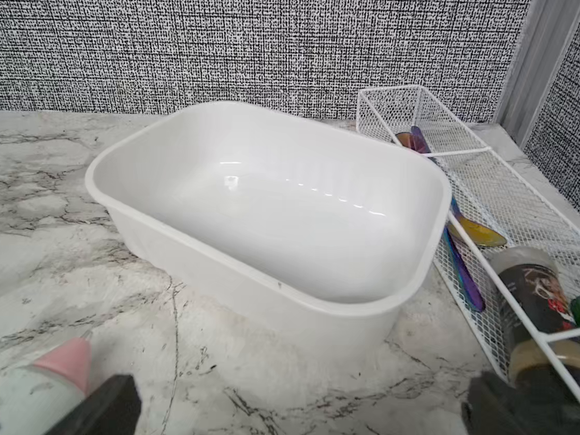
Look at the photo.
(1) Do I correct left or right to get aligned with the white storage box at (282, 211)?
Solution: Left
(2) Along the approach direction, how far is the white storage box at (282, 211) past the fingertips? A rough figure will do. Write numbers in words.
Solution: Twenty-two centimetres
